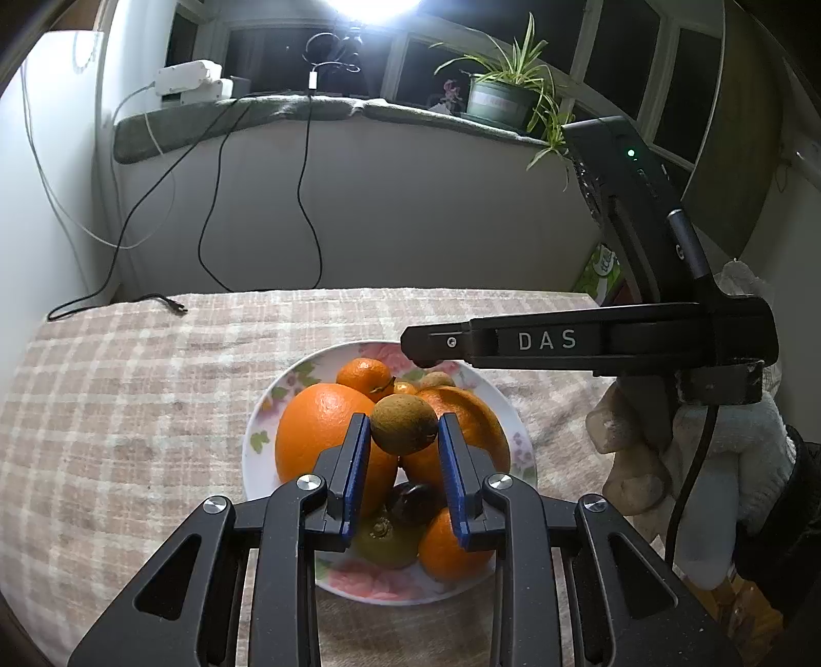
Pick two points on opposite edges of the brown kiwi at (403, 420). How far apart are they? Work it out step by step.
True size ≈ 2.3 cm
Endpoints: (400, 394), (409, 454)
Size in the image = √((409 - 400)² + (454 - 394)²) = 61 px
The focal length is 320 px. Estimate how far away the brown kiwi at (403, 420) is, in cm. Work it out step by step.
Distance = focal length · true size / size in the image = 320 · 2.3 / 61 = 12.1 cm
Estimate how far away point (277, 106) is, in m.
0.352
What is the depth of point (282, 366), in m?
0.240
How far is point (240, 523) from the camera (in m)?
0.063
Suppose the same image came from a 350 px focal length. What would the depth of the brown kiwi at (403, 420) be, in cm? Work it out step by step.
Distance = focal length · true size / size in the image = 350 · 2.3 / 61 = 13.2 cm
